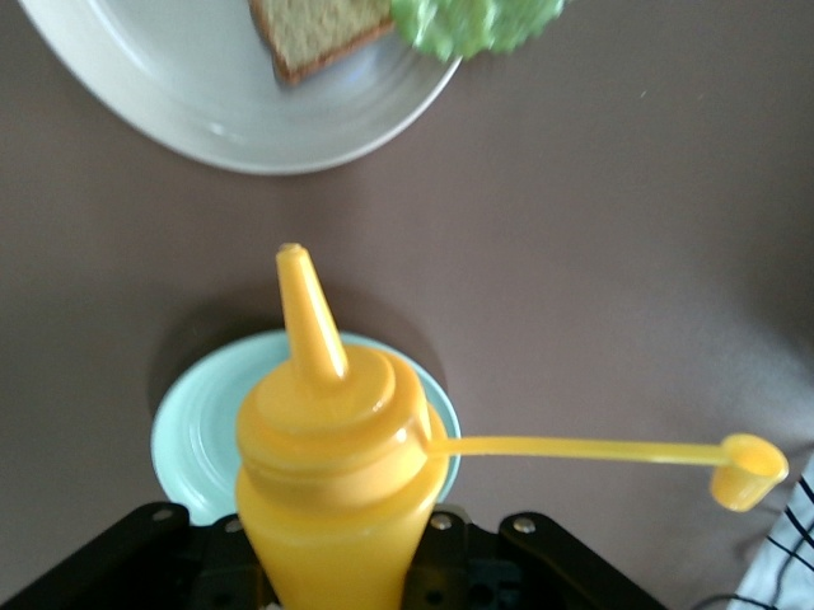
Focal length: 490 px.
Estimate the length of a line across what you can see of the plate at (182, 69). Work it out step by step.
Actual span ≈ 15.4 cm
Opposite edges: (50, 43), (410, 123)
Apparent span = √((410 − 50)² + (123 − 43)²) = 369 px
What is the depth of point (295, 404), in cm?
10.1
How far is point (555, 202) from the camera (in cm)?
28.8
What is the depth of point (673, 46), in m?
0.255
